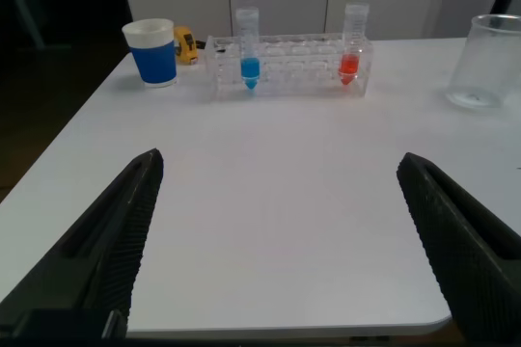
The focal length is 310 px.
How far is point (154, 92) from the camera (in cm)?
50.5
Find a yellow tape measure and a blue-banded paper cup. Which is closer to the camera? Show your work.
Yellow tape measure: pixel (186, 54), depth: about 58.3 cm
Blue-banded paper cup: pixel (148, 33), depth: about 45.6 cm
Comparison: 45.6 < 58.3
Closer: blue-banded paper cup
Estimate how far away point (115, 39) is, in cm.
302.9
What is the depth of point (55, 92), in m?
2.244
